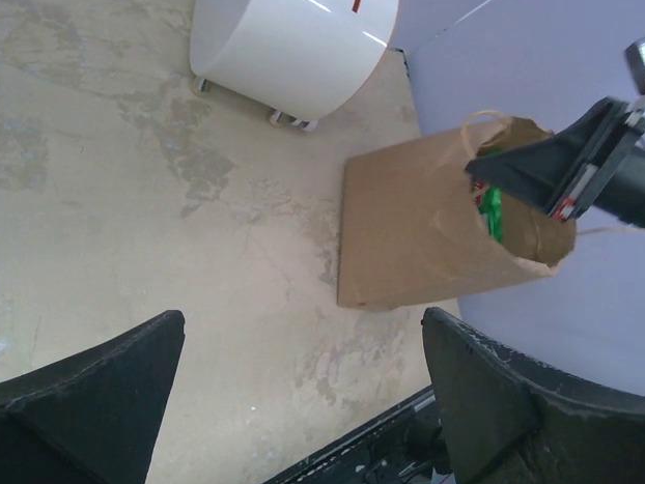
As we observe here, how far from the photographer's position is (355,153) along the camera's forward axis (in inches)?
29.73

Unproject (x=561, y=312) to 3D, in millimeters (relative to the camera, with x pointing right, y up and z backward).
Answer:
(462, -136, -769)

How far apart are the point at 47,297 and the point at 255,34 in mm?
349

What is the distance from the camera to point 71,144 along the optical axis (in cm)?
45.4

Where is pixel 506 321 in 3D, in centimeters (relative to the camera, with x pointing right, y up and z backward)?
(39.3, -17.0, -85.2)

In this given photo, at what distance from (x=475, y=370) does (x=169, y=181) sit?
1.622 feet

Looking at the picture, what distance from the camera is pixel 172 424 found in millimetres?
464

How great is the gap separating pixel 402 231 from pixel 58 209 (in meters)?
0.43

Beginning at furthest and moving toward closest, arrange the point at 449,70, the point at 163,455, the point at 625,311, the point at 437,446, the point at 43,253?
the point at 449,70 → the point at 625,311 → the point at 437,446 → the point at 163,455 → the point at 43,253

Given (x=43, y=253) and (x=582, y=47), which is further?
(x=582, y=47)

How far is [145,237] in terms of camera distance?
488mm

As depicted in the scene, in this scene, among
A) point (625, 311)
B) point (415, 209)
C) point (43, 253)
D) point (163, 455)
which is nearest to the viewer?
point (43, 253)

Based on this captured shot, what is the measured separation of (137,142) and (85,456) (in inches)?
19.14

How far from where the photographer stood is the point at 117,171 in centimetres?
48.1

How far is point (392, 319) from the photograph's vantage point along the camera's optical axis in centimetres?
73.9

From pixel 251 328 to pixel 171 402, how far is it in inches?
5.36

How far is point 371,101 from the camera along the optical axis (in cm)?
81.4

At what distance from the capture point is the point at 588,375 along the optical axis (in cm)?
74.4

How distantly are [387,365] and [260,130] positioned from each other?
452 mm

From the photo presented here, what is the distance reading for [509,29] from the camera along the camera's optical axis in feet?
2.60

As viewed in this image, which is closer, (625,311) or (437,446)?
(437,446)

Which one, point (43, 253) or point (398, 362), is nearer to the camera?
point (43, 253)

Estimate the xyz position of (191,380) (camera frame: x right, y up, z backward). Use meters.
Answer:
(-0.161, -0.170, -0.491)
